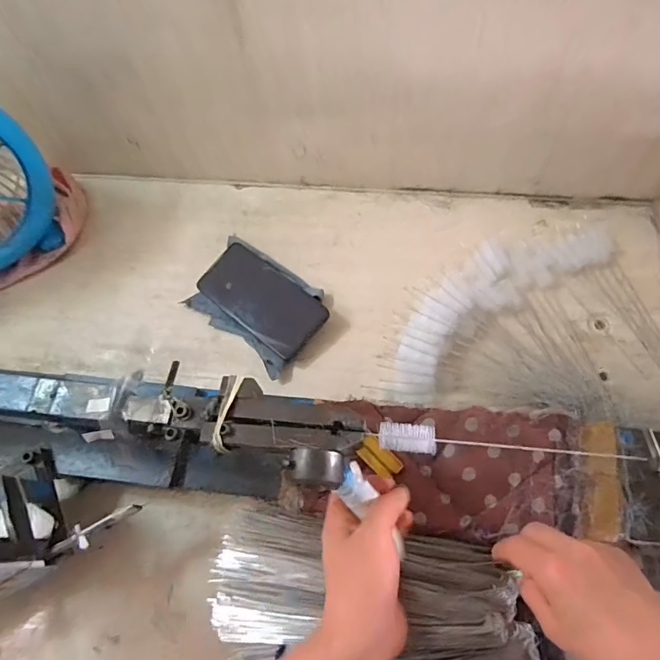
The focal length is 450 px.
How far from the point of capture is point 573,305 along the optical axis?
0.512 m

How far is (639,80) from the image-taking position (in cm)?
45.2

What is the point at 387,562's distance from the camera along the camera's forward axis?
285 millimetres

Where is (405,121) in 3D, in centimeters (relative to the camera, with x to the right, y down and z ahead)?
(8.8, -23.6, 52.2)

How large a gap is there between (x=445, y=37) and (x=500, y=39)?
5.1 cm

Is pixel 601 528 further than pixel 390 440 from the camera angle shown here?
Yes

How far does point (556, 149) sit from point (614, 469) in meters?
0.367

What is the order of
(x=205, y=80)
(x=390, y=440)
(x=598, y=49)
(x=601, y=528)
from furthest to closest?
(x=205, y=80), (x=598, y=49), (x=601, y=528), (x=390, y=440)

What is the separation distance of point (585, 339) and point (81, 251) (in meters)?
0.640

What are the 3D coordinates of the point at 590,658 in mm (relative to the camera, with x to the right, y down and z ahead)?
(162, 204, 257)

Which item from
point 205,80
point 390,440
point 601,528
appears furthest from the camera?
point 205,80

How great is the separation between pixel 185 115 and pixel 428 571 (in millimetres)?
565

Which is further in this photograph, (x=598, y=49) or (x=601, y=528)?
(x=598, y=49)

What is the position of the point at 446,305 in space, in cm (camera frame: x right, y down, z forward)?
(13.0, -2.6, 49.1)

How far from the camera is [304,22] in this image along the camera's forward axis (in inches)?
17.55

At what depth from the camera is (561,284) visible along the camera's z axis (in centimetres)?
51.9

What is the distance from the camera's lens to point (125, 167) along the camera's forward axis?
0.652m

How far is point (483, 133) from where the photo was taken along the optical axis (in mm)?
520

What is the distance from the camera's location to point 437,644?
1.145ft

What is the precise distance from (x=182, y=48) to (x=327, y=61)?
15.0 cm

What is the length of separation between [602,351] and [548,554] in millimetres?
284

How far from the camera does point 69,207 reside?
2.033 feet

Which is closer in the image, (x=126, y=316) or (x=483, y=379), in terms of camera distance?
(x=483, y=379)
